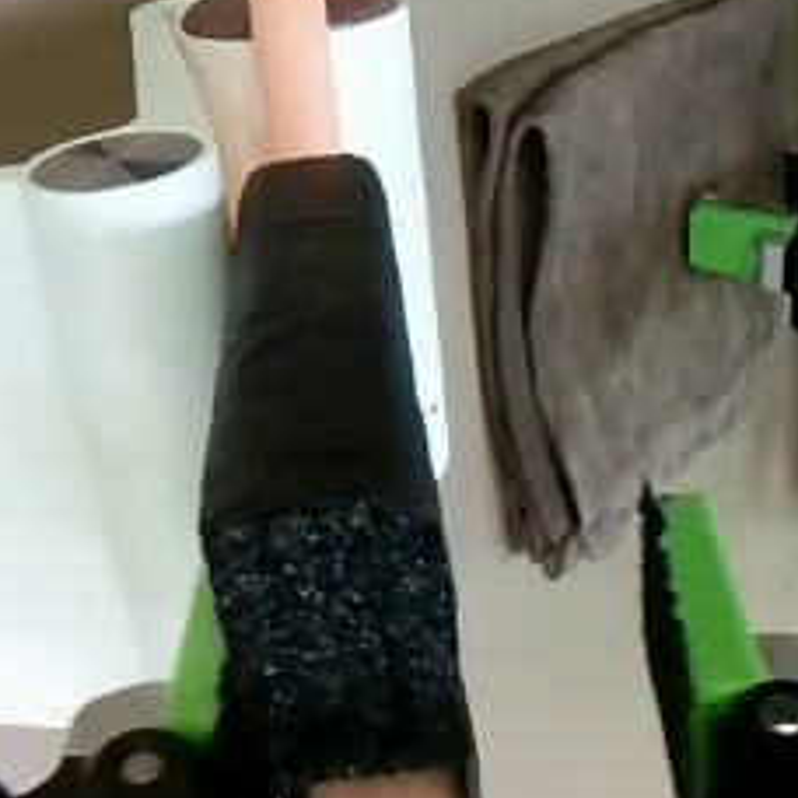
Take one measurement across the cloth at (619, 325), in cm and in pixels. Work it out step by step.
Actual size: about 17.3 cm
Opposite edges: (619, 19), (619, 537)
Apparent size = 537 - 19 = 518 px
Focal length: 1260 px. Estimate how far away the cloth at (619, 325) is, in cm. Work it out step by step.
Distance = focal length * actual size / apparent size = 1260 * 17.3 / 518 = 42.1 cm
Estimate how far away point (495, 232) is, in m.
0.350
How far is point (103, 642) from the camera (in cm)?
19.3
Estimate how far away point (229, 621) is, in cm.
10.5
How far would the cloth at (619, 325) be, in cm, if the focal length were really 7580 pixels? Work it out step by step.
Distance = focal length * actual size / apparent size = 7580 * 17.3 / 518 = 253.2 cm
